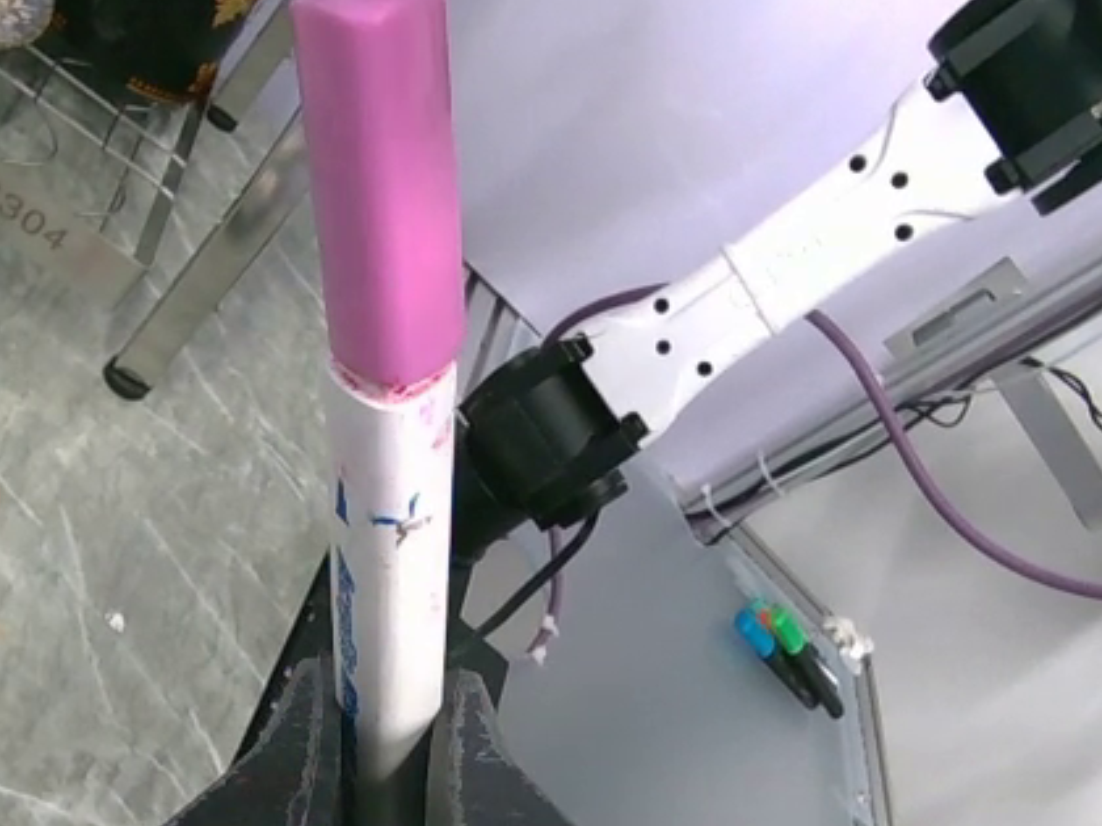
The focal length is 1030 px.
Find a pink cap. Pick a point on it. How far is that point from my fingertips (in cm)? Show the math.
Where the fingertips would meet: pixel (406, 690), depth ~ 14.9 cm
Pink cap: pixel (366, 38), depth ~ 7.3 cm
Forward = object depth - fingertip depth = 7.3 - 14.9 = -7.6 cm
Right of the fingertips ~ 0.0 cm
Down from the fingertips ~ -5.5 cm
Total distance = sqrt(forward**2 + right**2 + down**2) = sqrt((-7.6)**2 + 0.0**2 + (-5.5)**2) = 9.4 cm
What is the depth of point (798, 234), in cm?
45.2
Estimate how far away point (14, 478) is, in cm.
42.6
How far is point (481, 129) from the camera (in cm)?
74.1
